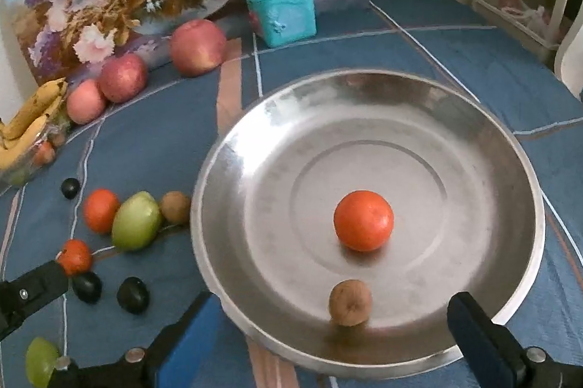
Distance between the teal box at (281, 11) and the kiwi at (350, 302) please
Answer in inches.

approximately 13.0 inches

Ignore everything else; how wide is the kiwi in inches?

approximately 0.9 inches

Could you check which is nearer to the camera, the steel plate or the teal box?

the steel plate

